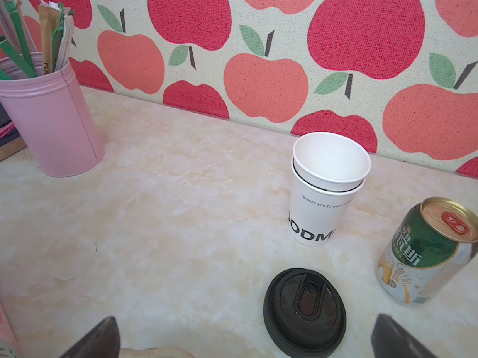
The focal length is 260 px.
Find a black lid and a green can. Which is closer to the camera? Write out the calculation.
Black lid: at (304, 307), depth ≈ 27.6 cm
Green can: at (435, 243), depth ≈ 24.5 cm
Comparison: 24.5 < 27.6
Closer: green can
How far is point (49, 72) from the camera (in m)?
0.382
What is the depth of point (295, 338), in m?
0.258
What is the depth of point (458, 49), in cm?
41.4
